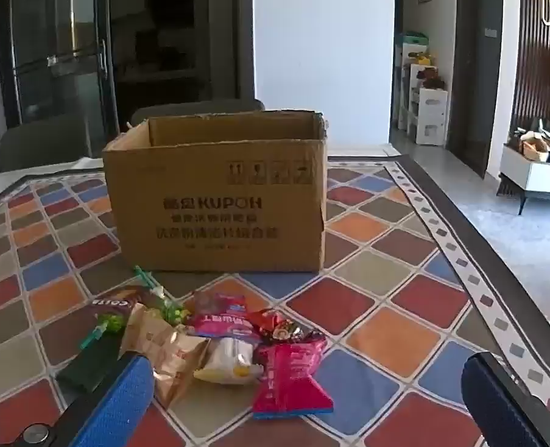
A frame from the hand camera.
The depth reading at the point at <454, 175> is 277.7 centimeters.
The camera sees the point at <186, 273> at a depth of 41.5 centimeters.
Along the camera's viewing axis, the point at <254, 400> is 24.3 centimeters out.
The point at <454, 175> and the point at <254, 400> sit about 296.9 centimeters from each other.
